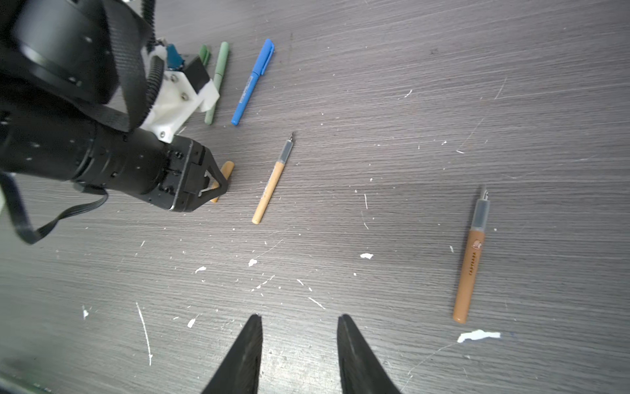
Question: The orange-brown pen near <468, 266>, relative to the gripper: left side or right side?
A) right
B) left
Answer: A

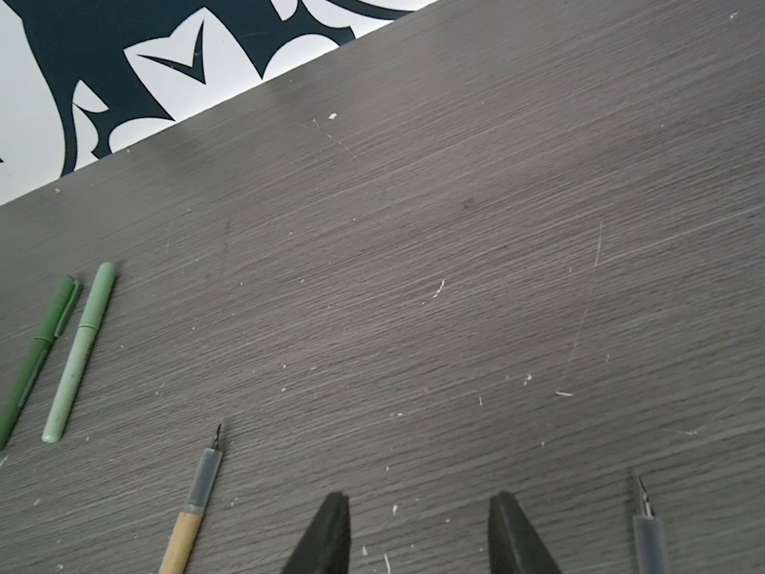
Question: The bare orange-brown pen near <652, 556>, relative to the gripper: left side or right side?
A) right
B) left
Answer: A

